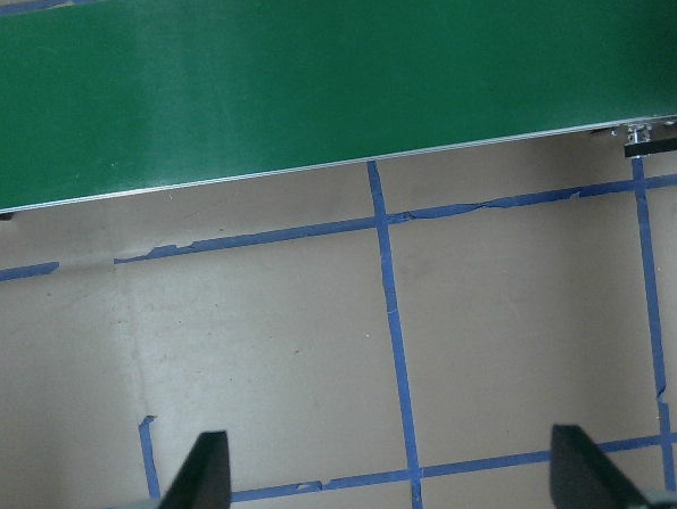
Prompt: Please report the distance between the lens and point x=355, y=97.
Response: 40.8cm.

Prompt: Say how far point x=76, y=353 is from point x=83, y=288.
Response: 6.2cm.

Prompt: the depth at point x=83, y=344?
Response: 50.0cm.

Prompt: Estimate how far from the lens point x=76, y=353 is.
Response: 50.1cm.

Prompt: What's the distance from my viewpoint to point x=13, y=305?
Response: 49.9cm.

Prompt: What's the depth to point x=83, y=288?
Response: 49.6cm.

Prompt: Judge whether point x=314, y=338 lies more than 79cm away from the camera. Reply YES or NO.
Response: NO.

